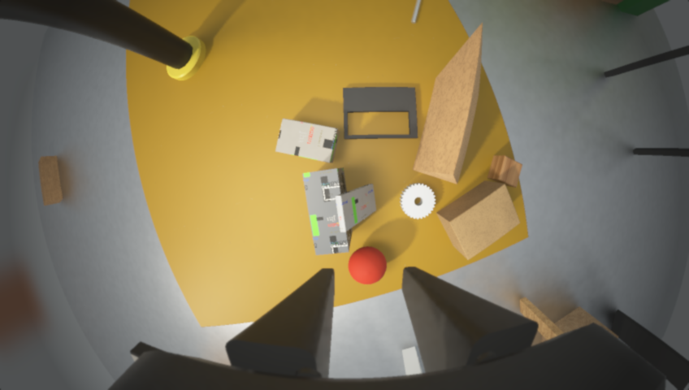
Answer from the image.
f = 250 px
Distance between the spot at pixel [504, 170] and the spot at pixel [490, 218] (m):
0.079
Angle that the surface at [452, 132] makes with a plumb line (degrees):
0
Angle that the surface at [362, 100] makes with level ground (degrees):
0
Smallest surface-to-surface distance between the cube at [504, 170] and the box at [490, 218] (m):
0.006
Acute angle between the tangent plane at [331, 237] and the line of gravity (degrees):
90
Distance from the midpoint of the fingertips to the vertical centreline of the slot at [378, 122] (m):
0.116
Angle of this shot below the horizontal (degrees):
82
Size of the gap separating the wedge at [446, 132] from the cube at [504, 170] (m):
0.048
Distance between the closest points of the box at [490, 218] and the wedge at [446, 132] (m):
0.020
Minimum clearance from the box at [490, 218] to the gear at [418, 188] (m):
0.012
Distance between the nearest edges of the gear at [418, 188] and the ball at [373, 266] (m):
0.065
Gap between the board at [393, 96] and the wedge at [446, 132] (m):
0.007
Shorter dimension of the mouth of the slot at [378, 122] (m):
0.035
